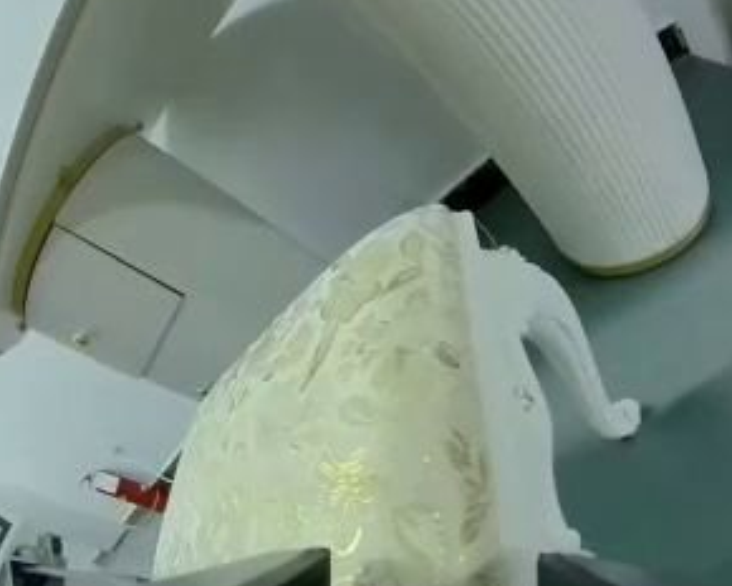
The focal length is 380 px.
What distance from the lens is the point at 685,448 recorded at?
1.005 feet

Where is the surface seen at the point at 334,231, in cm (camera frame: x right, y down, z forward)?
(-8.4, -16.3, 102.8)

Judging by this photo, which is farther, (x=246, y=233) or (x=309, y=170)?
(x=309, y=170)

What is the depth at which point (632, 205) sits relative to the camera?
1.443 ft

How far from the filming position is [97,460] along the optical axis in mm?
1735

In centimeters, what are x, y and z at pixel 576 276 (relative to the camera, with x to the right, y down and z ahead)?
(34.9, -3.8, 58.5)

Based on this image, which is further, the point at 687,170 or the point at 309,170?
the point at 309,170

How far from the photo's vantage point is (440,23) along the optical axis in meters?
0.378

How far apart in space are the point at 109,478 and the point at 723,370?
2537 millimetres

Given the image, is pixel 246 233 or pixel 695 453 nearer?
pixel 695 453

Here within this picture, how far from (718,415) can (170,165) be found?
857mm

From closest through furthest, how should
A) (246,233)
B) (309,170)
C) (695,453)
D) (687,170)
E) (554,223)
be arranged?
(695,453)
(687,170)
(554,223)
(246,233)
(309,170)

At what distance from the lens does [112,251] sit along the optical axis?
0.539 meters

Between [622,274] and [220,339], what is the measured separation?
656 millimetres

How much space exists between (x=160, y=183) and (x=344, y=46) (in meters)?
0.473

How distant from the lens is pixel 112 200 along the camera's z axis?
1.762 feet

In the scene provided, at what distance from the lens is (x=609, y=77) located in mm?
356

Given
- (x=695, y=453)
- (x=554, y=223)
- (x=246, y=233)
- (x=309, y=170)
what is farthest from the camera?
(x=309, y=170)

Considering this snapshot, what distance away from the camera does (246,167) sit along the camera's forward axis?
0.928 metres

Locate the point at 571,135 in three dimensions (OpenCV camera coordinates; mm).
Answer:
(235, -196, 410)

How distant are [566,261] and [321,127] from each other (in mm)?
610

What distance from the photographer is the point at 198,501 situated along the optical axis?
17.3 centimetres

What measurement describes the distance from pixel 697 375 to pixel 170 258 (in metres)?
0.750
